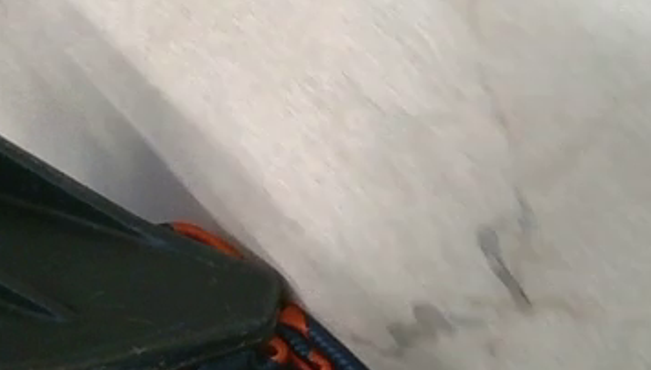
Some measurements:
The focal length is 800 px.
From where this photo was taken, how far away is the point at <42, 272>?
13.2 cm from the camera.

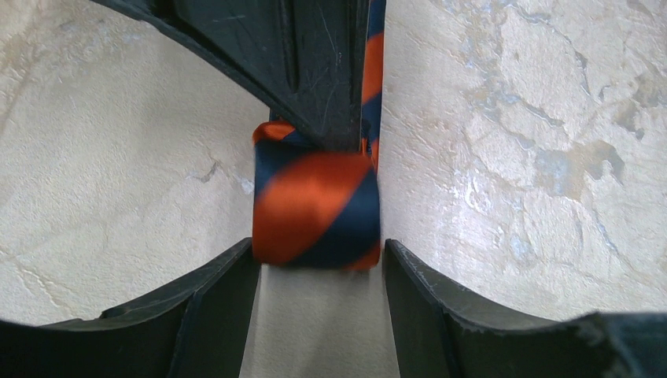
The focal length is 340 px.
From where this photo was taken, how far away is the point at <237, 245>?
13.2 cm from the camera.

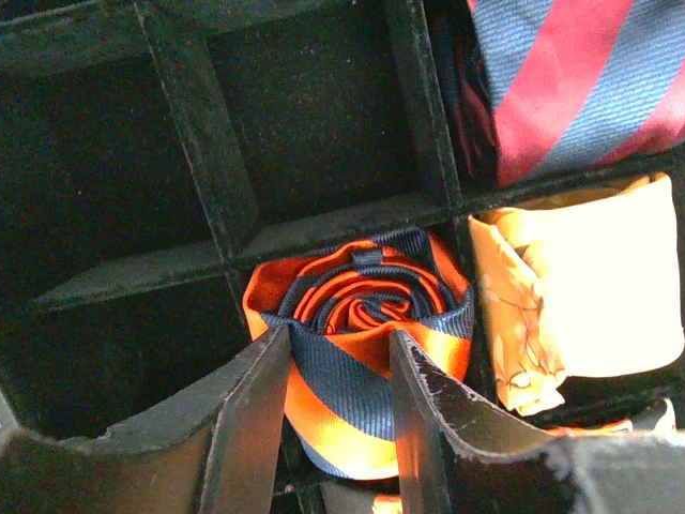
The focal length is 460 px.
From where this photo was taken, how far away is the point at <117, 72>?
19.0 cm from the camera.

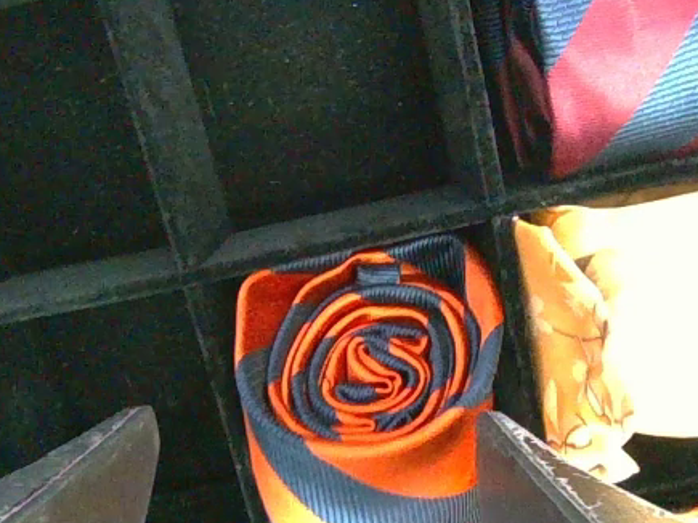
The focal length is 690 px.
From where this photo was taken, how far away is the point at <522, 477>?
10.1 cm from the camera.

